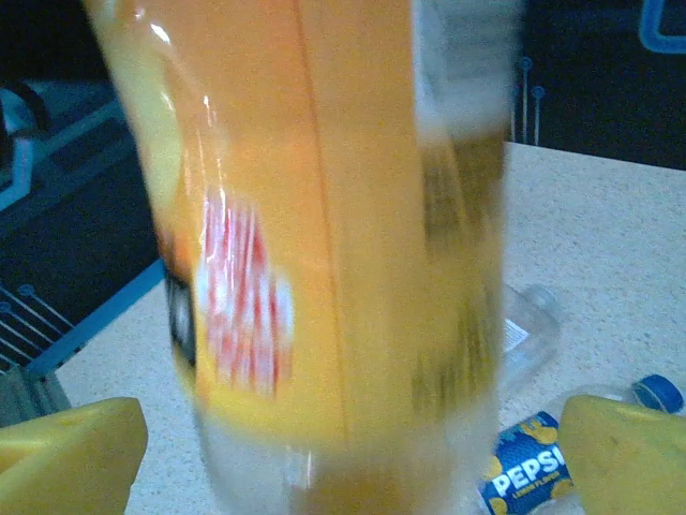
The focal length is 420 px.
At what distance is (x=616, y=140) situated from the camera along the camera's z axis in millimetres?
543

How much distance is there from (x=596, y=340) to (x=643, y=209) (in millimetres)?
197

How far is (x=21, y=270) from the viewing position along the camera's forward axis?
1.993 ft

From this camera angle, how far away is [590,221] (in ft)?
1.648

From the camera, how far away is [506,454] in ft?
0.996

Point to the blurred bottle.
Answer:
(332, 236)

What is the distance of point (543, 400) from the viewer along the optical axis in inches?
14.92

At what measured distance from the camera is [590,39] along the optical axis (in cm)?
49.0

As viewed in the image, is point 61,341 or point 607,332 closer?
point 607,332

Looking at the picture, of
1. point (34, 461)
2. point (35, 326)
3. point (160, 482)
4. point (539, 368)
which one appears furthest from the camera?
point (35, 326)

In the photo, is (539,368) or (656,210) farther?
(656,210)

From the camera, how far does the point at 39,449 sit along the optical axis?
2.66 inches

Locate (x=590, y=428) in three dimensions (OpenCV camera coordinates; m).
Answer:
(0.049, 0.033, 0.083)

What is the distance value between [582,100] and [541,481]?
0.473 metres

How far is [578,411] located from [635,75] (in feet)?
1.802

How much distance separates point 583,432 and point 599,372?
35.4 cm

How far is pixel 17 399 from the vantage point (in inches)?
23.01

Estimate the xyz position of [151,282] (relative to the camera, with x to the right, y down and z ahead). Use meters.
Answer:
(-0.319, 0.035, 0.691)
